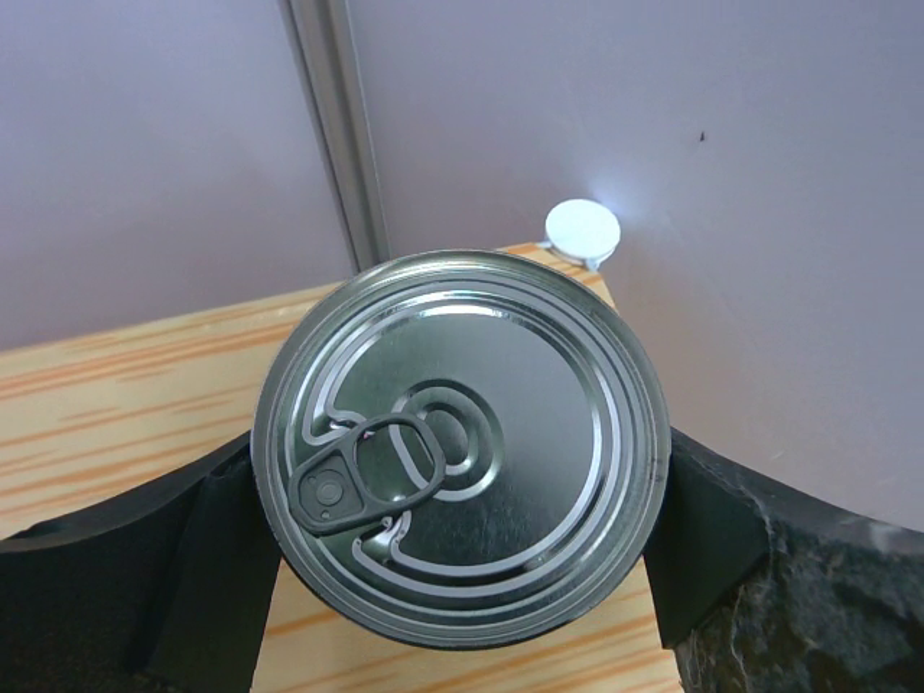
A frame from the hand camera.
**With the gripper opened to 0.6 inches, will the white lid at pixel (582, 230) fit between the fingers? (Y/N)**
N

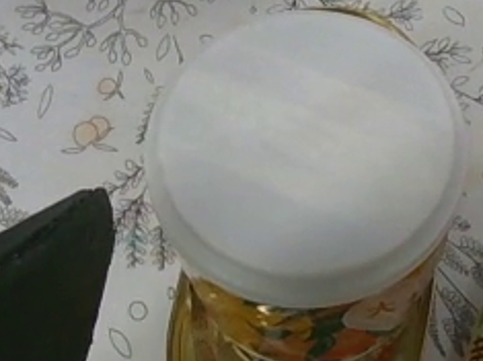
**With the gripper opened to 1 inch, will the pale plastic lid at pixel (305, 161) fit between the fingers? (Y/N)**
N

